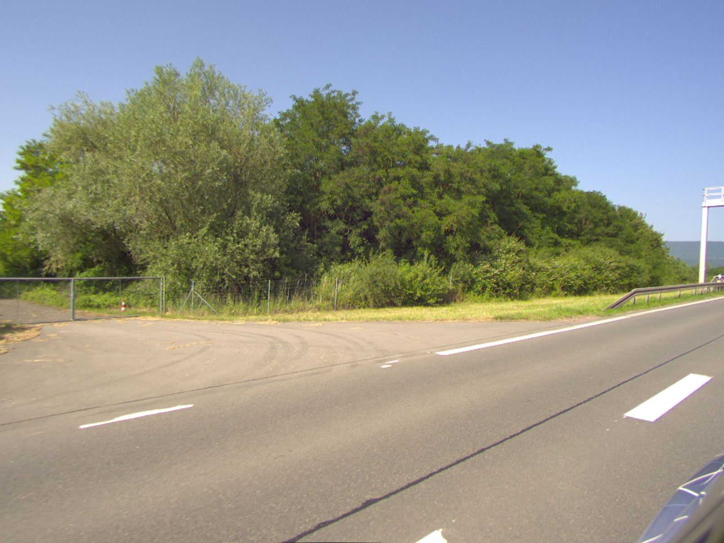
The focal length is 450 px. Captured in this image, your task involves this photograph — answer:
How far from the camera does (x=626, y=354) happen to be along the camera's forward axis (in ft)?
27.3

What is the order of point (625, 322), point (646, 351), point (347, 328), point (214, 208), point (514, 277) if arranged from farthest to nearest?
point (514, 277) → point (214, 208) → point (625, 322) → point (347, 328) → point (646, 351)

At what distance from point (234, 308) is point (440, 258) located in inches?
572

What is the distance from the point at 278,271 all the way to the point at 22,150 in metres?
21.9

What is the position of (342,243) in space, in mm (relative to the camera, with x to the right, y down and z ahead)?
(-1355, -1794, 30251)

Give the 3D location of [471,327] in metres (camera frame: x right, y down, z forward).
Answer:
(2.90, 1.43, 12.22)

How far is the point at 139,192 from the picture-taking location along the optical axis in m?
18.1

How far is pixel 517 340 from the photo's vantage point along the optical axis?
981 cm

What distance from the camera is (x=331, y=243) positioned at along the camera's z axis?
86.6ft

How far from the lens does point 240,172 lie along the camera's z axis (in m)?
24.4

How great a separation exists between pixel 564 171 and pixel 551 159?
350 cm

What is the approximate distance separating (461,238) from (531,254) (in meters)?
6.09

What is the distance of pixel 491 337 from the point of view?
10193mm

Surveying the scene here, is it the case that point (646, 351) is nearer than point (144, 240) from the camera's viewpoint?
Yes

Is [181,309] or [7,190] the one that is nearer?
[181,309]

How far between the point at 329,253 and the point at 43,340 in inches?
751

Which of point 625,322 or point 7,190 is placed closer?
point 625,322

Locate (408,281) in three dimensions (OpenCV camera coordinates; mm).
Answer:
(2313, 462, 22946)

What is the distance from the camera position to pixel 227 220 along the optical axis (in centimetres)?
2281

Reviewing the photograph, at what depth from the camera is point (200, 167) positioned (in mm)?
19007

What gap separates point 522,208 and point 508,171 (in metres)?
3.47

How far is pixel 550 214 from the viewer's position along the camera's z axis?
44299 mm

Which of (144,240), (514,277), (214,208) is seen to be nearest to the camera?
(214,208)
